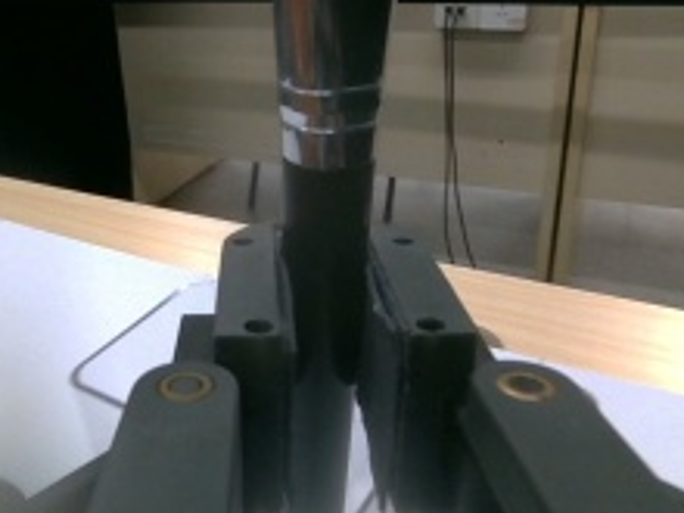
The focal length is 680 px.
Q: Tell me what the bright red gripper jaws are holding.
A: The jaws are dark grey or black, not red; they hold a dark cylindrical object with a shiny metal band.
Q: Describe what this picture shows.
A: A dark two-fingered gripper grasps an upright cylindrical object with a shiny metallic section, above a table with a beige panelled wall and hanging cables behind it.
Q: Would you say the point at pixel (324, 334) or the spot at pixel (511, 57) is farther from the camera?
A: the spot at pixel (511, 57)
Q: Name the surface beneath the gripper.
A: A white tabletop or covering with a light wood edge
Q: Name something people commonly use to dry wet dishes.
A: A tea towel
